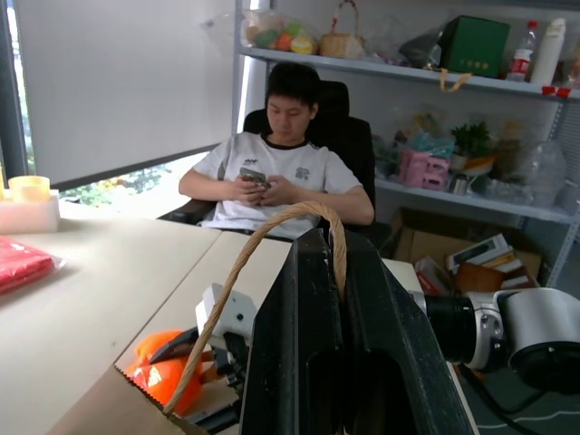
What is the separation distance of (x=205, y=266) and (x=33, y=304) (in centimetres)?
24.6

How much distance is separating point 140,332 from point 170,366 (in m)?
0.136

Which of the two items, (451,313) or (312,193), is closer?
(451,313)

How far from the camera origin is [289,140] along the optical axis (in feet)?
4.037

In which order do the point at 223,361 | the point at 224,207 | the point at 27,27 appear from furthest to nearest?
the point at 224,207
the point at 27,27
the point at 223,361

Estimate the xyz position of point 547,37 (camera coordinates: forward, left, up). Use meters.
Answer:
(1.305, -0.955, 0.665)

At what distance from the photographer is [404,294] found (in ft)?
0.230

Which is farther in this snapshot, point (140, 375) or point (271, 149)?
point (271, 149)

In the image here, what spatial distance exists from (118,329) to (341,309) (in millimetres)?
457

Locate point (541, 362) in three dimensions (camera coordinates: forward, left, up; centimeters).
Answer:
(28.5, -20.4, -11.8)

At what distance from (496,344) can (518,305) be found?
0.042 meters

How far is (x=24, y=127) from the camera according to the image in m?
0.881

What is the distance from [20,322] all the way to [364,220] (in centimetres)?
86.6

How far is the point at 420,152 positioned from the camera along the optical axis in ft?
4.982

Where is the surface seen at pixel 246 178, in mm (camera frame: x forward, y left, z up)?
(1095, 133, 120)

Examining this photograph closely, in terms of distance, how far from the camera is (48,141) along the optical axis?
37.19 inches

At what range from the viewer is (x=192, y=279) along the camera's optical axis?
1.885ft

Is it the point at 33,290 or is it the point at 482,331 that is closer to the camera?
the point at 482,331

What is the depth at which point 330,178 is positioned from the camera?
1.198 meters

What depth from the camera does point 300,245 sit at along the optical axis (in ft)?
0.261

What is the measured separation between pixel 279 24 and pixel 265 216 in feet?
3.024

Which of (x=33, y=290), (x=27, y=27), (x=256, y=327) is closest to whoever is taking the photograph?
(x=256, y=327)

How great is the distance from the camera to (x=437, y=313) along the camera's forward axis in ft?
1.026
